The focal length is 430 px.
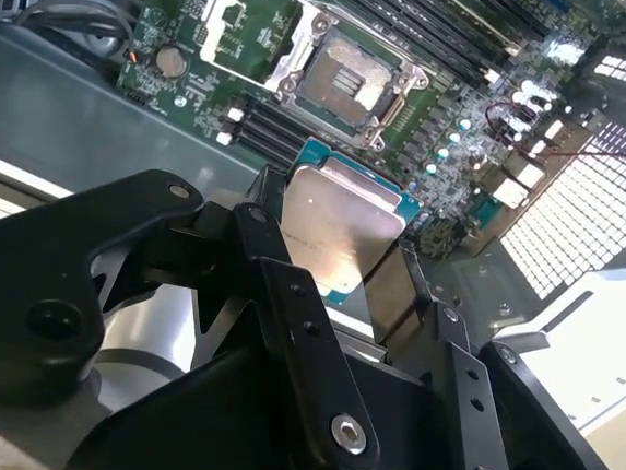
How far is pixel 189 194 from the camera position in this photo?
0.346 feet

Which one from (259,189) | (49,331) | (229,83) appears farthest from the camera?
(229,83)

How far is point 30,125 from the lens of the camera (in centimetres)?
23.5

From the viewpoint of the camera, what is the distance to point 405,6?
0.286 m

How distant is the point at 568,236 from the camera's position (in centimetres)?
27.9

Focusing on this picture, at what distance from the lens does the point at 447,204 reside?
36.5cm

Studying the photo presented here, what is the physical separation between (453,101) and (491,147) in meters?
0.049

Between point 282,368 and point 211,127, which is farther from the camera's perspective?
point 211,127

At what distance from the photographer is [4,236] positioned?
7.0 centimetres

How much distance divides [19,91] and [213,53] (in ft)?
0.384

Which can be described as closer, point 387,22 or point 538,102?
point 387,22

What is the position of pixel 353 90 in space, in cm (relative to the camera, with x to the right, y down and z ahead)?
(3.0, -10.6, 31.6)

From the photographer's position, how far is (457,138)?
0.327m

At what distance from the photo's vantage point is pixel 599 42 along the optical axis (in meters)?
0.297

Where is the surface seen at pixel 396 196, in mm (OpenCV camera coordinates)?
(27, -13, 140)

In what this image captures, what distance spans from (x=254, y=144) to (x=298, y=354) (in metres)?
0.282

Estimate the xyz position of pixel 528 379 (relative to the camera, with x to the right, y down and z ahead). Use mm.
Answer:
(52, 35, 103)

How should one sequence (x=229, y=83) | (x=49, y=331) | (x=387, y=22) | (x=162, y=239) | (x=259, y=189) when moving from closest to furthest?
(x=49, y=331), (x=162, y=239), (x=259, y=189), (x=387, y=22), (x=229, y=83)

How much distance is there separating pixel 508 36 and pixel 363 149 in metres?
0.126

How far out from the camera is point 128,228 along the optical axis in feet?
0.279

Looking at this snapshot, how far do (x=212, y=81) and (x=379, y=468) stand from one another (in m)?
0.300

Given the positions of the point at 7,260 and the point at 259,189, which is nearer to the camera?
the point at 7,260
